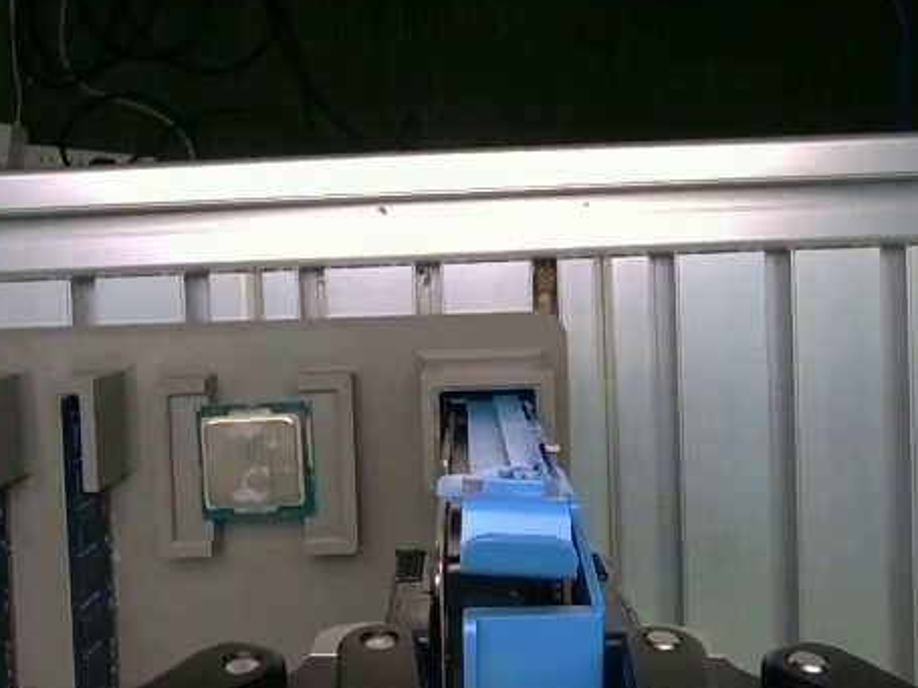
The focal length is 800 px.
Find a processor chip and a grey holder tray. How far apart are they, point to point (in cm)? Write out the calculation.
Processor chip: at (257, 459), depth ≈ 25.7 cm
Grey holder tray: at (362, 358), depth ≈ 26.9 cm
Offset across the image ≈ 4.5 cm
Depth offset = 26.9 - 25.7 = 1.2 cm
Straight-line distance = sqrt(offset across the image^2 + depth offset^2) = sqrt(4.5^2 + 1.2^2) = 4.7 cm
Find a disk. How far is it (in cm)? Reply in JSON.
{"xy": [511, 517], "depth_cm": 13.0}
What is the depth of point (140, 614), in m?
0.272
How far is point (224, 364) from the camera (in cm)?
26.8
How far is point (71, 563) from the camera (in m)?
0.245
